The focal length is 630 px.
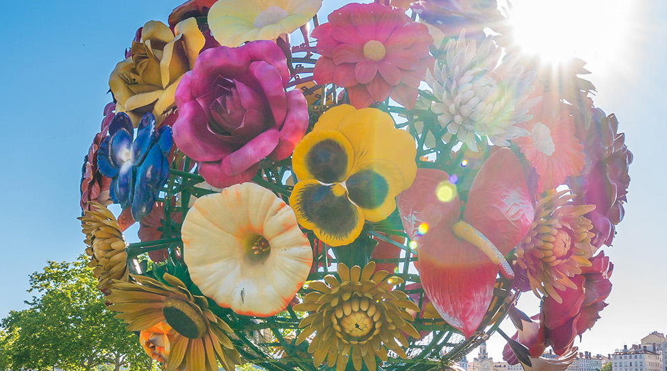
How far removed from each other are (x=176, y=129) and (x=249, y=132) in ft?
0.74

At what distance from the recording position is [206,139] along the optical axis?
79.4 inches

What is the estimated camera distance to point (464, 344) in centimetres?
250

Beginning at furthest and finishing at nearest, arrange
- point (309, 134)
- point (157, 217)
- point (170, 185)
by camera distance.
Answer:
point (157, 217) → point (170, 185) → point (309, 134)

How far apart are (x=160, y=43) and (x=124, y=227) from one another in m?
0.73

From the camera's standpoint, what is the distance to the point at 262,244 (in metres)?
2.03

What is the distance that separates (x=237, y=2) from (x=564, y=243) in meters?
1.44

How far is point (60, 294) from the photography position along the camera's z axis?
30179mm

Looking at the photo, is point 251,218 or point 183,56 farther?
point 183,56

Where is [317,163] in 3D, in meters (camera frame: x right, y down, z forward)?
(-0.05, -0.07, 1.90)

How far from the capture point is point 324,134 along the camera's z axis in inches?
74.6

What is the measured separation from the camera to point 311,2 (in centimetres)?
223

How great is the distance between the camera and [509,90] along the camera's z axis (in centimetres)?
203

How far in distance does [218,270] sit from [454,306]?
29.6 inches

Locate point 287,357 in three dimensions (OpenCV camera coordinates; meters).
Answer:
(-0.17, 0.64, 2.35)

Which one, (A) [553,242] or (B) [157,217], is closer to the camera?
(A) [553,242]

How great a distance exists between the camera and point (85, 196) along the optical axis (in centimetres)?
287

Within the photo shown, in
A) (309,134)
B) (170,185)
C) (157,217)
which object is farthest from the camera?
(157,217)

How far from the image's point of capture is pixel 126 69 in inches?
98.5

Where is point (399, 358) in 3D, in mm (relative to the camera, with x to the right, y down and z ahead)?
(238, 627, 2281)

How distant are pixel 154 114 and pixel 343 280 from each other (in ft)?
3.24

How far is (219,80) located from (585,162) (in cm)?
140

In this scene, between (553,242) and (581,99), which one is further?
(581,99)
